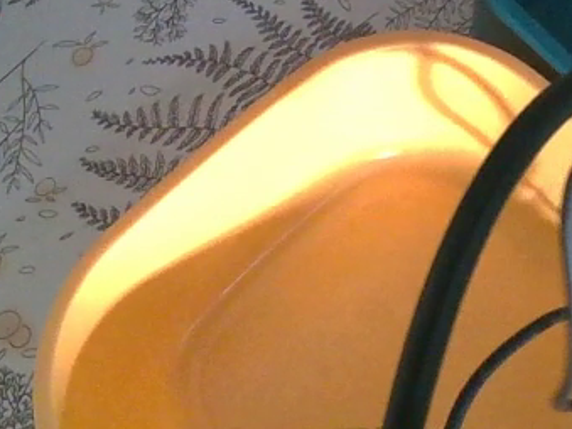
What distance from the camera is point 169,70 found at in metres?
0.268

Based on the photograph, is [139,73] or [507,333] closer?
[507,333]

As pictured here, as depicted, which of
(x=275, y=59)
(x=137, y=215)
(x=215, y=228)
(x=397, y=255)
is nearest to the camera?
(x=137, y=215)

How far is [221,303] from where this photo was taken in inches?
9.09

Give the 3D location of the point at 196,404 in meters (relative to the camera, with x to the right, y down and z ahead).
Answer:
(-0.029, 0.063, 0.223)

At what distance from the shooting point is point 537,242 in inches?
8.65

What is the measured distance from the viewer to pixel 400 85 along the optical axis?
198 mm

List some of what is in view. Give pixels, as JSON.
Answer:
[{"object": "black cable", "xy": [466, 271]}]

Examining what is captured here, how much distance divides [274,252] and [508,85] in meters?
0.100

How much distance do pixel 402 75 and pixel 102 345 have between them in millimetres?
116

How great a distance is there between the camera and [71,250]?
251mm

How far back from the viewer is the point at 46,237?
0.834 ft

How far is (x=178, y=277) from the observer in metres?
0.212

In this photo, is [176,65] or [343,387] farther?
[176,65]

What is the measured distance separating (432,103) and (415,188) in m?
0.040

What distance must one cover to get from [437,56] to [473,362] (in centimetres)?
10.2

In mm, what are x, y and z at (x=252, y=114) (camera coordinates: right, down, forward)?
(-9, -28, 184)

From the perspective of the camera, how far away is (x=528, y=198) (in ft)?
0.706
